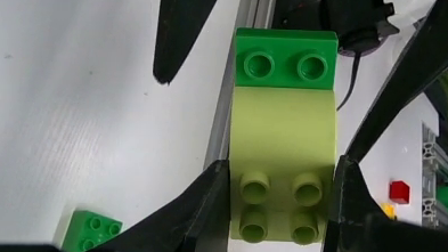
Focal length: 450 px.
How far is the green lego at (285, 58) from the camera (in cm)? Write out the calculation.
Physical size ~ 3.1 cm
Edges: (236, 57), (336, 61)
Size in the image = sqrt((336 - 236)**2 + (61 - 57)**2) = 100 px
Depth = focal length * physical size / size in the image = 450 * 3.1 / 100 = 13.9 cm
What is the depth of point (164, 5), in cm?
16.7
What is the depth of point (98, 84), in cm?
36.3
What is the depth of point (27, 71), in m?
0.320
